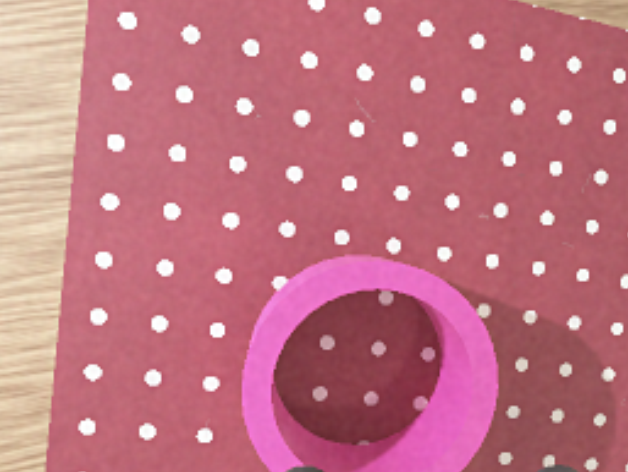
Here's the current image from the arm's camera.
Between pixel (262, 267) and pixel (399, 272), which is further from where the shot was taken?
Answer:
Pixel (262, 267).
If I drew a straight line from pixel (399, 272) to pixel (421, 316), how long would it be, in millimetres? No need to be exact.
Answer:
Approximately 57 mm.
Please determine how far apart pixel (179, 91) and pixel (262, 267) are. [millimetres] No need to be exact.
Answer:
Approximately 76 mm.
